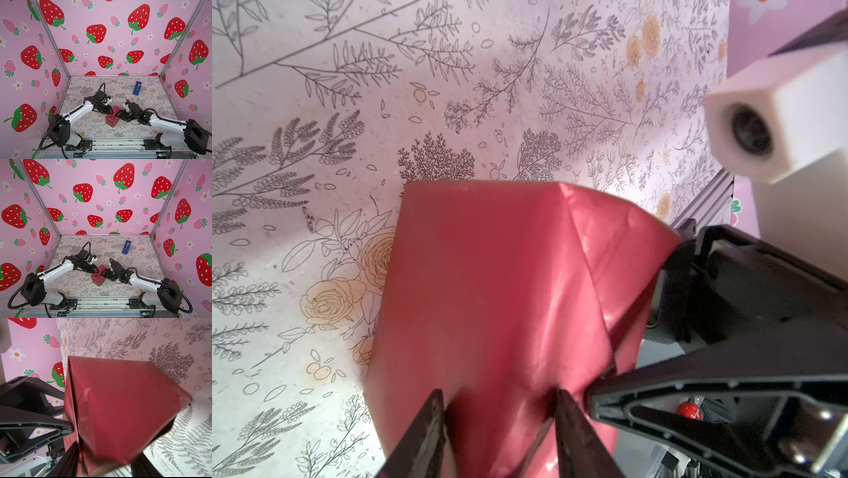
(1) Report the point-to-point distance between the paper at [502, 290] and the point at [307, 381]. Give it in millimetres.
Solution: 148 millimeters.
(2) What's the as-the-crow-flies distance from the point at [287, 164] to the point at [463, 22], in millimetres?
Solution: 136 millimeters.
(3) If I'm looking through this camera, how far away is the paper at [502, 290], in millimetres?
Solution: 90 millimeters.
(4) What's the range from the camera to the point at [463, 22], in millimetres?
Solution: 179 millimeters.
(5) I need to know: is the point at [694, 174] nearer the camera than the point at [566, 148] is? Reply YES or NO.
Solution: NO.
